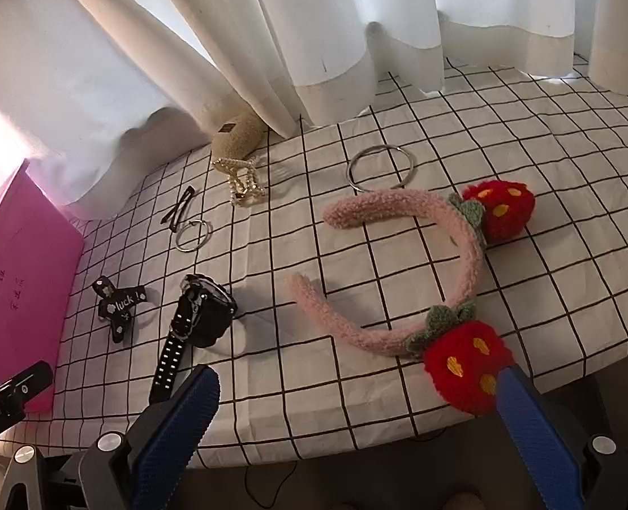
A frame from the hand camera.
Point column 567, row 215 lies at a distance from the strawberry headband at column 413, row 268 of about 6 inches.
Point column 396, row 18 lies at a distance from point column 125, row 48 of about 13 inches.
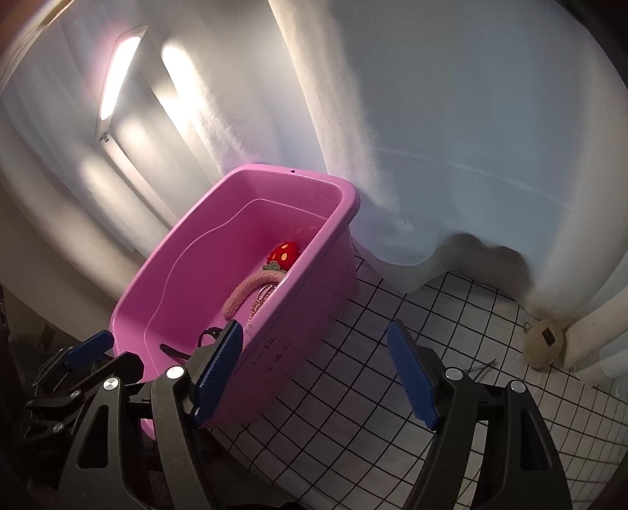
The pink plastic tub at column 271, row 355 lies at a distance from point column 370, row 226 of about 7 inches.
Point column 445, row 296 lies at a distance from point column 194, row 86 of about 19 inches.
